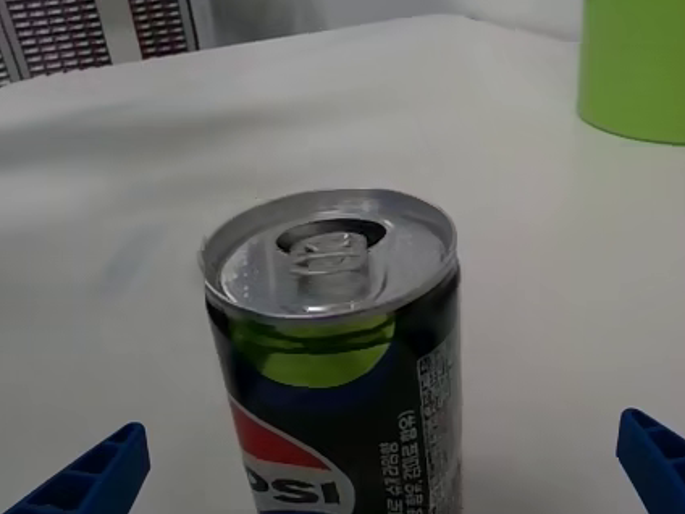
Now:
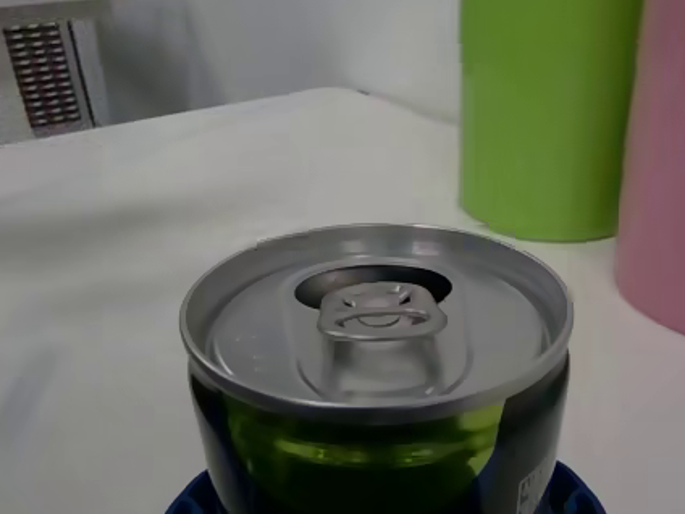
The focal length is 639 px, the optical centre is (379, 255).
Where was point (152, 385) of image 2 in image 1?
hidden
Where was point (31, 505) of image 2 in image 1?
[121, 358]
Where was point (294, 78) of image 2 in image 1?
[400, 9]
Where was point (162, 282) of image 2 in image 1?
[260, 174]
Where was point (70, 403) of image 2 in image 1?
[163, 274]
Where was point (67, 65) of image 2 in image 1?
[177, 3]
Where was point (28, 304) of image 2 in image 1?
[129, 191]
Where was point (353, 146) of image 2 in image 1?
[460, 62]
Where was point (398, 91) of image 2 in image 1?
[510, 12]
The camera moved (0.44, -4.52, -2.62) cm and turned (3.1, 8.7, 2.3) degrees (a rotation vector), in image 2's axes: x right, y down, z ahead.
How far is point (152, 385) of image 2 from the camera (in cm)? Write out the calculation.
Same point in image 1: hidden, so can't triangulate
Estimated depth: about 34.1 cm
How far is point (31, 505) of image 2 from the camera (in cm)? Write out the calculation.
Same point in image 1: (121, 358)
Lens distortion: small
Without the rotation = (121, 358) rotated by (-3.1, -8.7, -2.3) degrees = (2, 417)
Disparity in y = 417 - 505 = -88 px
Pixels from centre = 417 - 255 = 162 px
Depth = (focal length * move down - pixels from centre * move ahead) / disparity = (639 * (-4.52) - 162 * (-2.62)) / (-88) = (-2888.28 - (-424.44)) / (-88) = -2463.84 / (-88) = 28.0 cm
